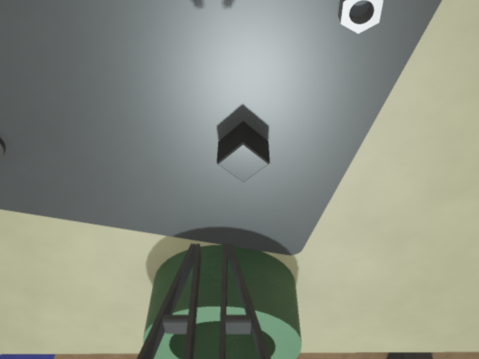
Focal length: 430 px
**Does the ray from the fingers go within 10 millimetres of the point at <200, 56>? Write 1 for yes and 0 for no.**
0

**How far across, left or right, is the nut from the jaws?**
Right by 64 millimetres

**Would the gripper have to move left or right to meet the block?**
Right

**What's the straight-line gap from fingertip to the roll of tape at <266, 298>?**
Around 144 millimetres

